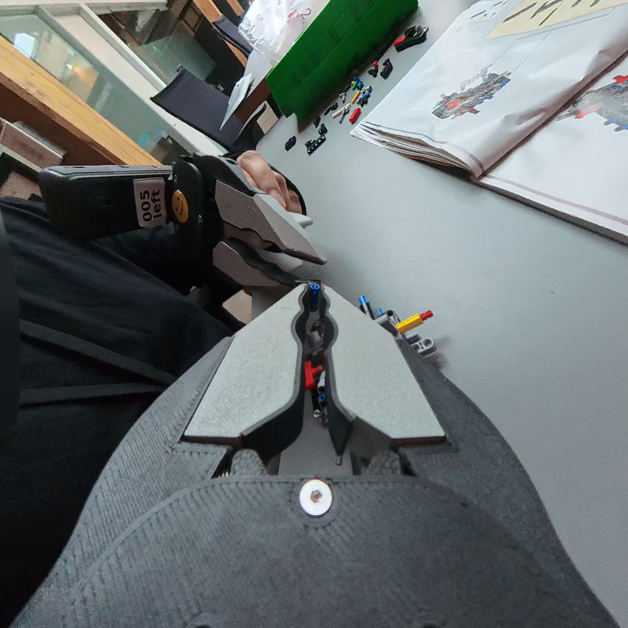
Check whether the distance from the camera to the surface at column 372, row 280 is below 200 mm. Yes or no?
no
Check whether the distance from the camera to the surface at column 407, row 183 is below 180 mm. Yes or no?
no
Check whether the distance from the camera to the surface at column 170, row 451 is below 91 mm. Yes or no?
yes
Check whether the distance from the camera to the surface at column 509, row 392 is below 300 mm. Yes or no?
yes
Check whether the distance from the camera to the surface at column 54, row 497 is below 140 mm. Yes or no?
no
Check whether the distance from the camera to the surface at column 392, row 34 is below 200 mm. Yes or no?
no
